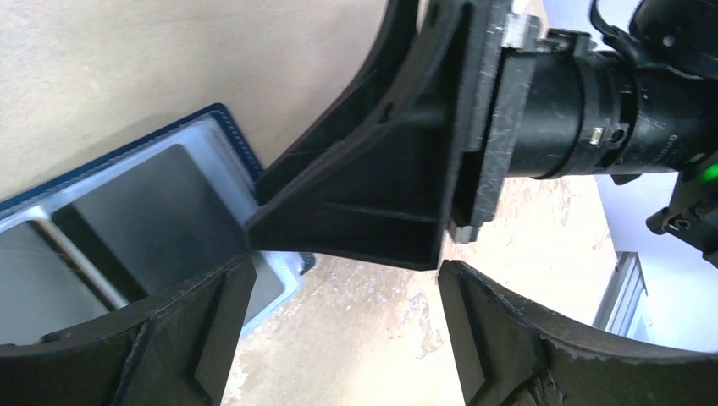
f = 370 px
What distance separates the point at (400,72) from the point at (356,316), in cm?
roughly 16.8 cm
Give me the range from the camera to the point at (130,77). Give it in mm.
roughly 162 mm
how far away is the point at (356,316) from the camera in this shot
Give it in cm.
roughly 24.2 cm
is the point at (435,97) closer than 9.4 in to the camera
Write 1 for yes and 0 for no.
1
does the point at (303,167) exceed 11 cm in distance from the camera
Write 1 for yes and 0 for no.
1
